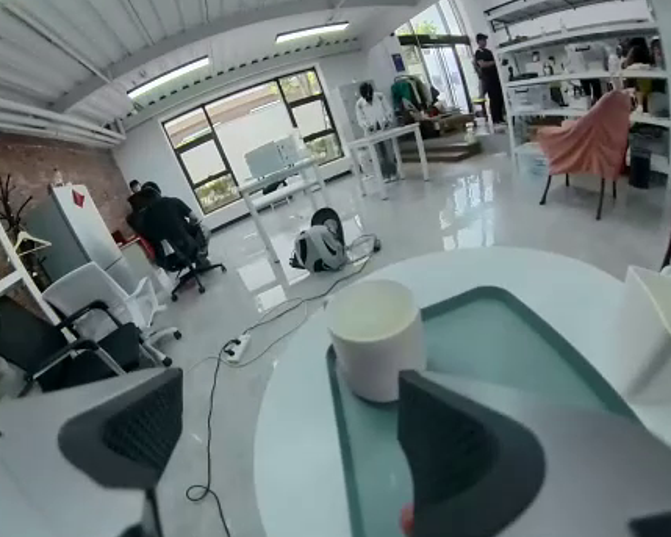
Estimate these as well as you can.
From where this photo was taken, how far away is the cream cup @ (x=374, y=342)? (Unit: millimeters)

Approx. 174 mm.

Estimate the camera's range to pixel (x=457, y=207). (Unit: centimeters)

Approx. 211.3 cm.

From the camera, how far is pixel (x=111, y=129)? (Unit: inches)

Approx. 106.9 in.

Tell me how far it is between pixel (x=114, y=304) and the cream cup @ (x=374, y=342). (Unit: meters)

Approx. 1.551 m.

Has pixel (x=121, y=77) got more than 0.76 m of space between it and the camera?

Yes.

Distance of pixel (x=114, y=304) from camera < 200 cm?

Yes.

